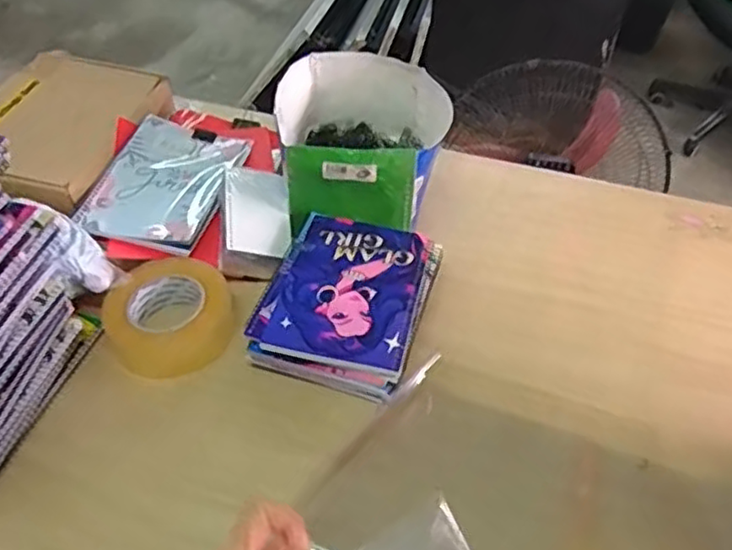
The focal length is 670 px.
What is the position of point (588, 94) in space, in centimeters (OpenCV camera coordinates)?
(37.8, -30.7, 113.4)

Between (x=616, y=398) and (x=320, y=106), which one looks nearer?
(x=616, y=398)

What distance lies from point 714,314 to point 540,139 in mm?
468

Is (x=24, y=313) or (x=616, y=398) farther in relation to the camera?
(x=616, y=398)

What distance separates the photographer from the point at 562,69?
44.37 inches

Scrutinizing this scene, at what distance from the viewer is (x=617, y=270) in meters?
0.883

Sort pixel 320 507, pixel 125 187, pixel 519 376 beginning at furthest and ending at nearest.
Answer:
pixel 125 187
pixel 519 376
pixel 320 507

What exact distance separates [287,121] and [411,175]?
20.9cm

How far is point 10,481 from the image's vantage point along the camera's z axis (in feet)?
2.213

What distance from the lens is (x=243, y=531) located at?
0.375 m

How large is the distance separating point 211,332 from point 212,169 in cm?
27.6

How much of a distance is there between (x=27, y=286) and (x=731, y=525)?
0.702 meters

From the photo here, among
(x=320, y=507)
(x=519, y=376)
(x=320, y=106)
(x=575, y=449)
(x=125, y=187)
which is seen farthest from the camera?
(x=320, y=106)

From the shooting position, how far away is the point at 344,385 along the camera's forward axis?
27.48 inches

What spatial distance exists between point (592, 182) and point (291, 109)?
0.460 meters

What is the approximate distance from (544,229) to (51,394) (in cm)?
64.5

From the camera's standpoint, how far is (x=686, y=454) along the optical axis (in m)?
0.689

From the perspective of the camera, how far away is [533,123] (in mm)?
1163

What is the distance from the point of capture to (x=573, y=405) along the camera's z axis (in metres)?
0.742

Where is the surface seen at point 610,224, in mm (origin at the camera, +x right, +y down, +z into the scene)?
(344, -71, 940)

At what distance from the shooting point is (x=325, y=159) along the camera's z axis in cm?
78.7

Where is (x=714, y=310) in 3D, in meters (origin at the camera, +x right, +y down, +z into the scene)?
(0.430, 0.043, 0.826)

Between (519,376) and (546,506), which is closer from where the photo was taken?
(546,506)
